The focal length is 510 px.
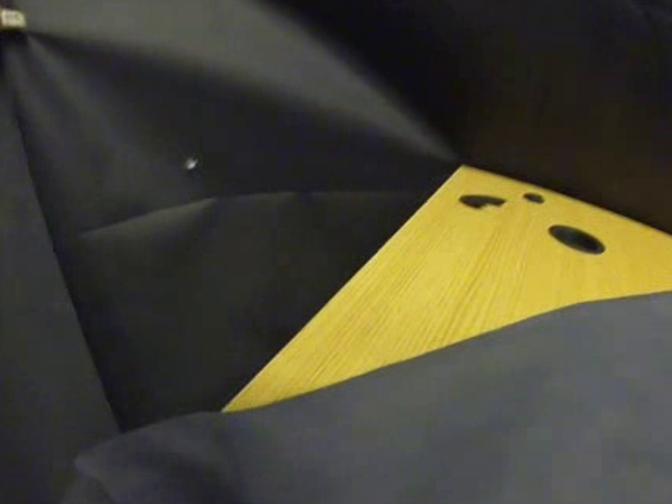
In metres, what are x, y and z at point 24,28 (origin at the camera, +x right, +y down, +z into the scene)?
(-0.268, -0.270, 0.372)

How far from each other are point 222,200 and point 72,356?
0.242 metres

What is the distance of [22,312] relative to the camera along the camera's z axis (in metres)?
0.414

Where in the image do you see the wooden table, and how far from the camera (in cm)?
(477, 272), 35.6 cm

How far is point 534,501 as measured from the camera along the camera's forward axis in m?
0.168

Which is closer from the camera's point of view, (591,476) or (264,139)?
(591,476)

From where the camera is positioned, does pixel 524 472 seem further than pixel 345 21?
No

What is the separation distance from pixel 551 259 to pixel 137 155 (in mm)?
380

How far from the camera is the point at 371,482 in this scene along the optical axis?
17.1cm

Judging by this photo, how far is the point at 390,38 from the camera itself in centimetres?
46.0

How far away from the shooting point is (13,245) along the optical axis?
1.328ft

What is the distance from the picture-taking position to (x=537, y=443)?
0.196m

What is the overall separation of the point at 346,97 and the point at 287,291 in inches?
9.59

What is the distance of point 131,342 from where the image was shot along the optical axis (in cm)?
48.9

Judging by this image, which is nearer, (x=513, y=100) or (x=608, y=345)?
(x=608, y=345)

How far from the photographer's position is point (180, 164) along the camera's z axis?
471 mm

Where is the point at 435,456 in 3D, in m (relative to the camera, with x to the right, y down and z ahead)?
(0.044, 0.091, 0.187)

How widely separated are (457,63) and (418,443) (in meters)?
0.411
